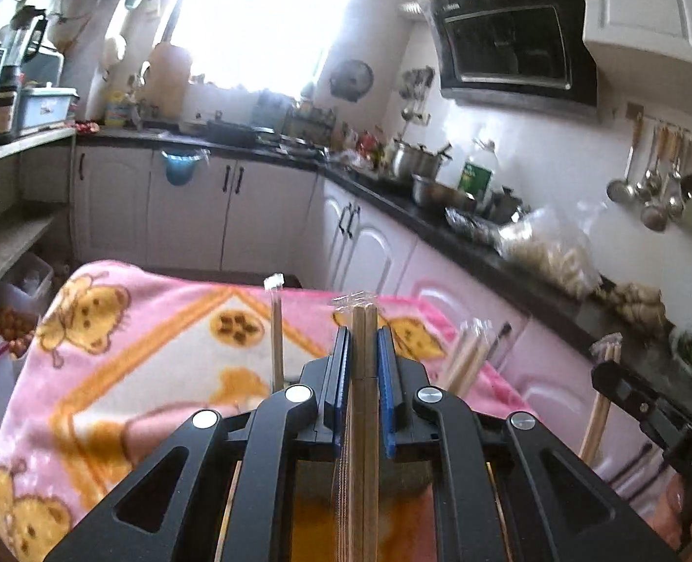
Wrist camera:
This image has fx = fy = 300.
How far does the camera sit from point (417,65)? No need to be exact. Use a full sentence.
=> Point (417,65) lies at roughly 63 inches from the camera.
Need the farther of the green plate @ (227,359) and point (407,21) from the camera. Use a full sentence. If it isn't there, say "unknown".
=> unknown
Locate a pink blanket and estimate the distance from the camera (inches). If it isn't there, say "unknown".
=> (167,345), 15 inches
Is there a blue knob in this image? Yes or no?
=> no
